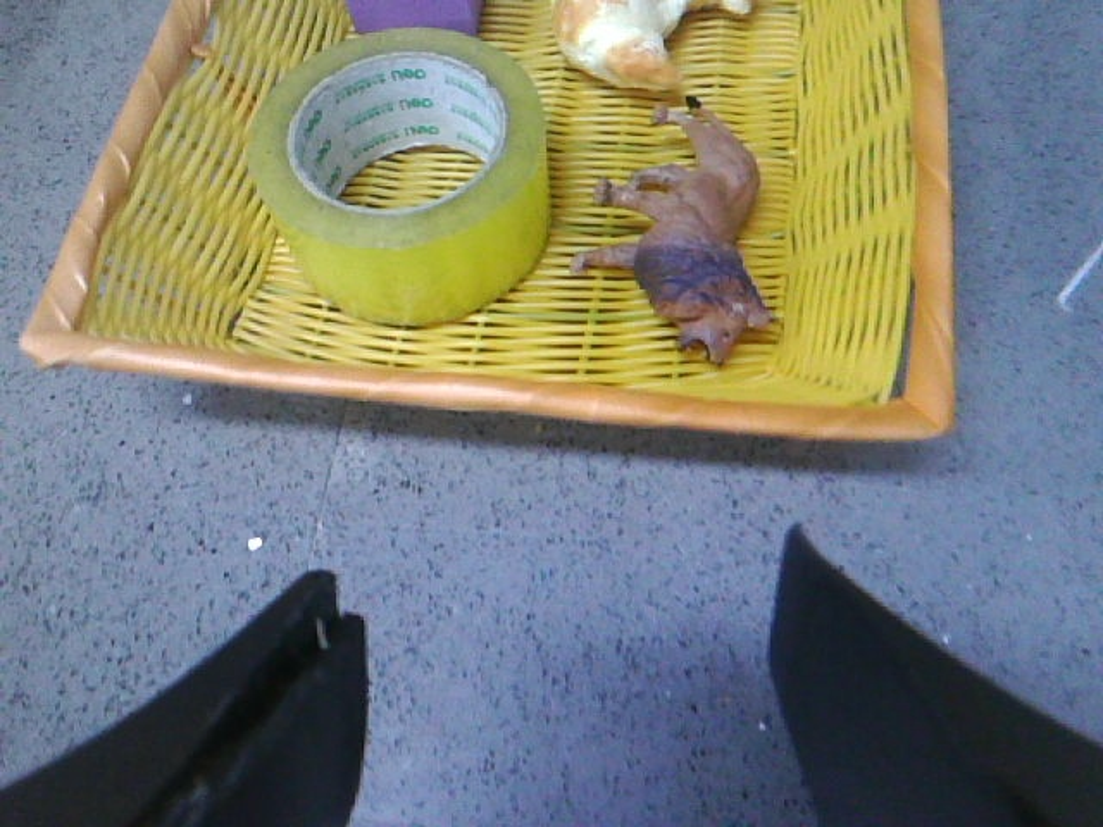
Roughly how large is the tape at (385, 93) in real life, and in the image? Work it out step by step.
True span ~ 12.0 cm
Edge pixels: (342, 44), (488, 302)
Apparent span = sqrt((488 - 342)**2 + (302 - 44)**2) = 296 px
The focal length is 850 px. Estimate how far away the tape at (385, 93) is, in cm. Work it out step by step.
Depth = focal length * true span / apparent span = 850 * 12.0 / 296 = 34.5 cm
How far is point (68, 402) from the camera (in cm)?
33.2
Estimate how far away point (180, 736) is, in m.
0.076
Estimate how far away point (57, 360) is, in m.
0.261
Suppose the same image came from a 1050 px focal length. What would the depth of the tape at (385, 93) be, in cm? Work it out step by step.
Depth = focal length * true span / apparent span = 1050 * 12.0 / 296 = 42.6 cm
